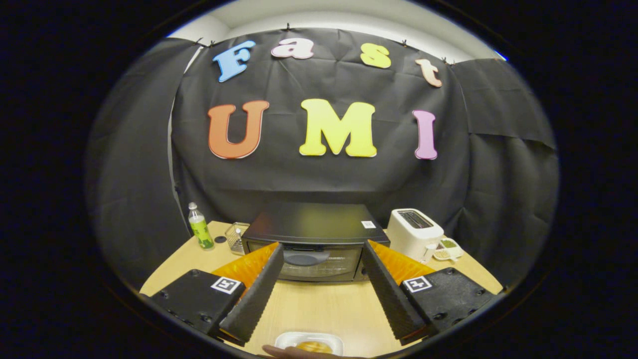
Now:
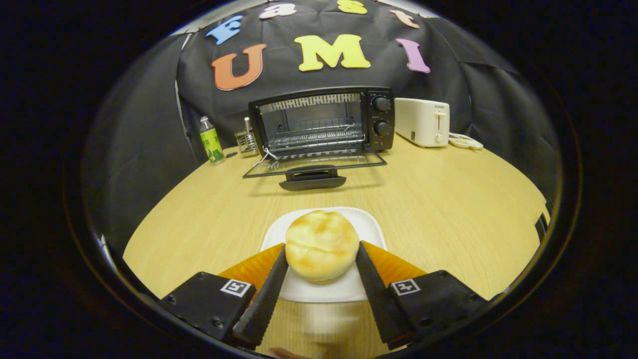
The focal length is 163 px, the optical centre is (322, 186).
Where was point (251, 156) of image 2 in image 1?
[240, 255]
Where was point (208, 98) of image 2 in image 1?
[199, 159]
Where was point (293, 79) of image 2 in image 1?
[290, 164]
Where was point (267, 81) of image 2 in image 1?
[263, 159]
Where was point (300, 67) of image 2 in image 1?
[300, 148]
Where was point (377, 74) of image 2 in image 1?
[381, 165]
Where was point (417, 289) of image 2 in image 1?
on the gripper
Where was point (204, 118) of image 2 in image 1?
[193, 204]
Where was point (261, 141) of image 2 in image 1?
hidden
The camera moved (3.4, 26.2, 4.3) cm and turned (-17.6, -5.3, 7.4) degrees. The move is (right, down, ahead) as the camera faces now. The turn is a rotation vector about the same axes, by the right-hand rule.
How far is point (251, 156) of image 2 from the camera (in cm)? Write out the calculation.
Same point in image 1: (240, 255)
Lens distortion: too large to triangulate
Depth ≈ 52.3 cm
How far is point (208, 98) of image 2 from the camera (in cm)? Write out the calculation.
Same point in image 1: (199, 159)
Lens distortion: too large to triangulate
Depth ≈ 57.6 cm
